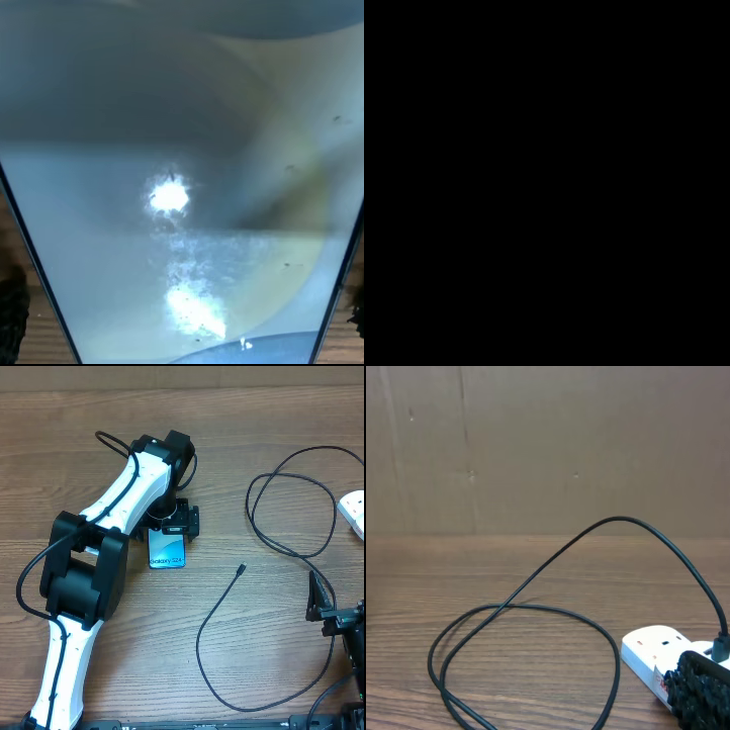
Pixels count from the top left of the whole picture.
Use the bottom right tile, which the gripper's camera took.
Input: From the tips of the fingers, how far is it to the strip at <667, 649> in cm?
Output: about 26.7 centimeters
